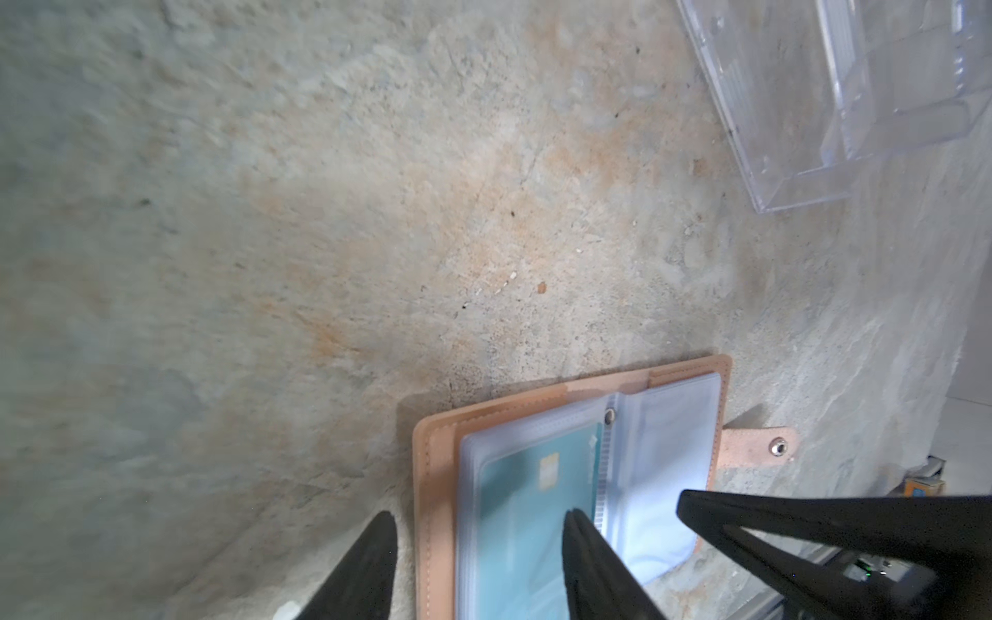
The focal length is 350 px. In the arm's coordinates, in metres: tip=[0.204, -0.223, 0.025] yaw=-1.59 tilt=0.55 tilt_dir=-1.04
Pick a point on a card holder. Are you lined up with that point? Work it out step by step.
Card holder: pixel (435, 483)
Where the gripper would land: (450, 494)
Error right in the image: about -0.005 m
Error up in the image: about 0.005 m
Image right, in the arm's axes = (cos(yaw), sin(yaw)) = (cos(-1.59), sin(-1.59)) = (-0.019, -1.000)
Image up, in the arm's axes = (-sin(yaw), cos(yaw)) = (1.000, -0.019)
Move = error right * image right + error up * image up = -0.005 * (-0.019, -1.000) + 0.005 * (1.000, -0.019) = (0.005, 0.005) m
Goal = tip + move = (0.204, -0.223) + (0.005, 0.005) = (0.209, -0.218) m
Distance to move = sqrt(0.005^2 + 0.005^2) = 0.007 m
Lined up (within 0.02 m)? 0.007 < 0.02, so yes
